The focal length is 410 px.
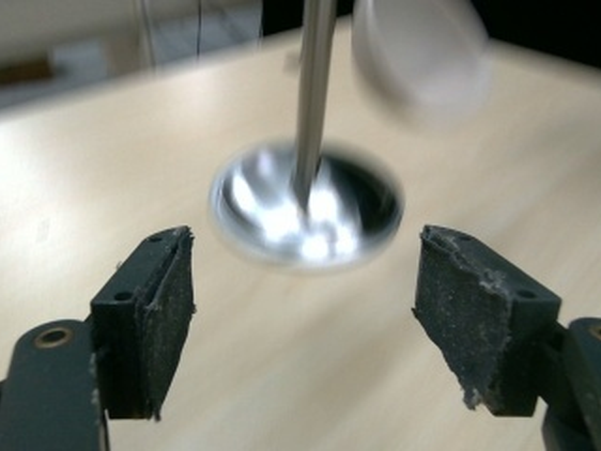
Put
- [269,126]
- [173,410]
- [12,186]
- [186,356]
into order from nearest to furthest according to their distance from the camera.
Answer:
[173,410]
[186,356]
[12,186]
[269,126]

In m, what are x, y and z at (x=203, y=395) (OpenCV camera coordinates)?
(-0.048, 0.083, 0.197)

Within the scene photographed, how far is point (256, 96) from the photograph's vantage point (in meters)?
0.460

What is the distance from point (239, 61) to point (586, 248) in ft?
1.452

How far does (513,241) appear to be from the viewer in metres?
0.297

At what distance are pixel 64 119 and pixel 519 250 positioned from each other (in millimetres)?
425

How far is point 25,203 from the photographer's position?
29.8 centimetres

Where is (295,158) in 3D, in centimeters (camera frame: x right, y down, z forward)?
(-0.4, -4.8, 29.7)

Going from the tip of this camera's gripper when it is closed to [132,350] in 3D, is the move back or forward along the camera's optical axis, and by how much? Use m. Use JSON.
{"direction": "back", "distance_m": 0.046}

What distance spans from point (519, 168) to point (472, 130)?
69mm

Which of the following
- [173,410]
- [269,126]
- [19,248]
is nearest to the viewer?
[173,410]

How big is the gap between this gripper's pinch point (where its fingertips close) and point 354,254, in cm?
16.5

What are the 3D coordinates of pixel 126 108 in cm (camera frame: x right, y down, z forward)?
(-18.6, -12.6, 42.4)

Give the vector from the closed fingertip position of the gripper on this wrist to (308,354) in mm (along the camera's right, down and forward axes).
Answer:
(2, 61, 105)

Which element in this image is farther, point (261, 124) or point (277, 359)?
point (261, 124)

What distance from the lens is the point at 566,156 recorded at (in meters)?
0.390

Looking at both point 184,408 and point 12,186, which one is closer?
point 184,408

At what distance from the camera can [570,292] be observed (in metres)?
0.264

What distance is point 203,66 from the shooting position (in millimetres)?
521

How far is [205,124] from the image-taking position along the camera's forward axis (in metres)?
0.404

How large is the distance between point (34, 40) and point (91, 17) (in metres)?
0.194

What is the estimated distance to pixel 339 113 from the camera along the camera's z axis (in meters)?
0.436

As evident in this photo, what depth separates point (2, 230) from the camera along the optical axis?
0.900 feet

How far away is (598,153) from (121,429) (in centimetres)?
45.1

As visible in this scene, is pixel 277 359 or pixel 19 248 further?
pixel 19 248

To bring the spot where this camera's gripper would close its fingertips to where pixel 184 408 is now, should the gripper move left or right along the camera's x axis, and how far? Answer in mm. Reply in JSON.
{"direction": "left", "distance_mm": 58}

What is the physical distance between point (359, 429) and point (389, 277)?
0.101 m
